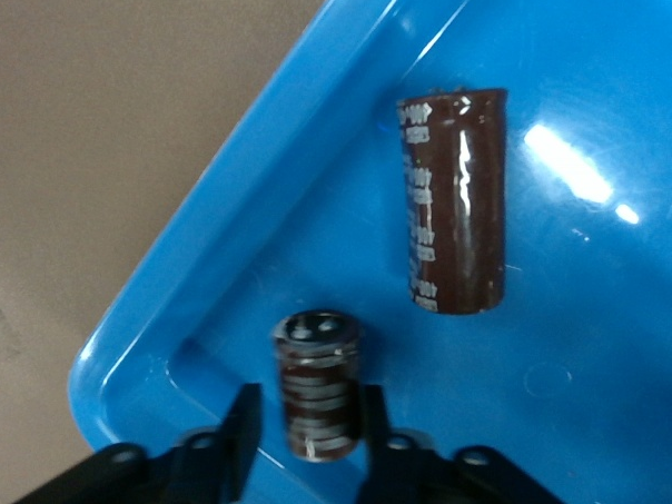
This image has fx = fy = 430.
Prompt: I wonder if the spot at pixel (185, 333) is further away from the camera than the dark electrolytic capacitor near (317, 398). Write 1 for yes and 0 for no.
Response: 1

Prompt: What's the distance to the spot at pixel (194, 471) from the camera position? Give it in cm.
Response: 10.0

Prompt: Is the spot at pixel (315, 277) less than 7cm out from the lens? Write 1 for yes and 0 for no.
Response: 0

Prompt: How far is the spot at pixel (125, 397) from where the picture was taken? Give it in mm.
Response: 159

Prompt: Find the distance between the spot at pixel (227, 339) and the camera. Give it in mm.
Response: 170

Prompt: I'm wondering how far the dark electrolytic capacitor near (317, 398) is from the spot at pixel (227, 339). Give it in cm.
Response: 5.5

